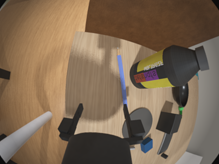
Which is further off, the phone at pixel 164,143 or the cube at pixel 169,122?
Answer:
The phone.
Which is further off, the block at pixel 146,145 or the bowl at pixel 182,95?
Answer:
The bowl.
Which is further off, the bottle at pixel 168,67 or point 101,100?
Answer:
Point 101,100.
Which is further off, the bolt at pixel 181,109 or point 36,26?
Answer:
Point 36,26.
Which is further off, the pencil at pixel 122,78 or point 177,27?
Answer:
Point 177,27.
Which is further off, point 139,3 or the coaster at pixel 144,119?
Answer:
Point 139,3.
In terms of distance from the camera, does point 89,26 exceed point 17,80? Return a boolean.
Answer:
False
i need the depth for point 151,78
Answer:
Around 11.3 centimetres.
